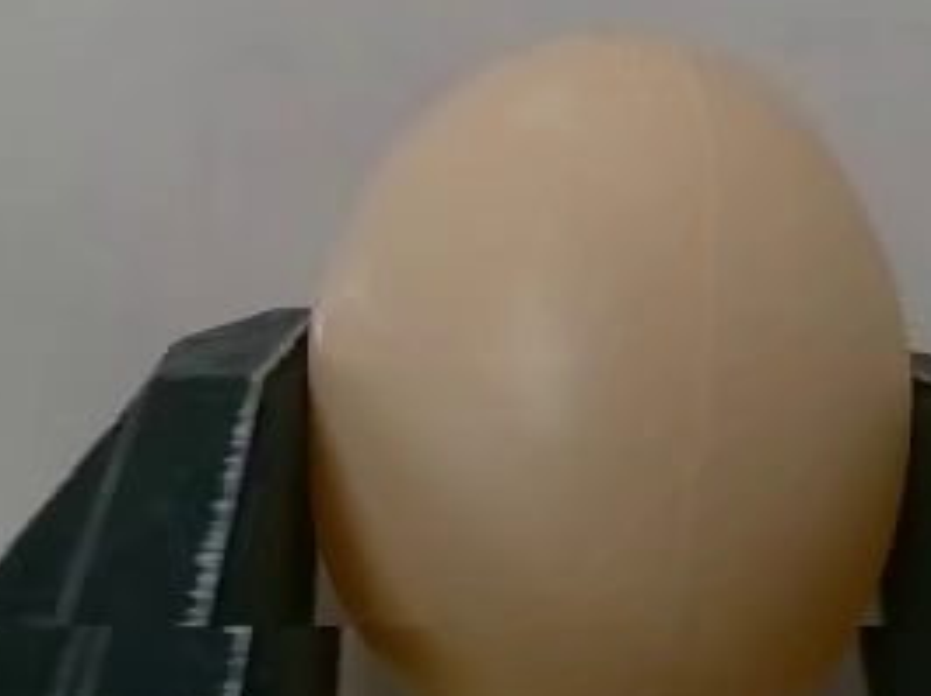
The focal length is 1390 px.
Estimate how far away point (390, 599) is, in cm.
8.1
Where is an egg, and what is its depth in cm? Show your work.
Position in the image: (610, 341)
Endpoints: (313, 407), (908, 407)
Size in the image = 908 - 313 = 595 px
Actual size ≈ 3.6 cm
Depth = focal length * actual size / size in the image = 1390 * 3.6 / 595 = 8.4 cm
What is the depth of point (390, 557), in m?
0.08
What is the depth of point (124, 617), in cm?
6.3
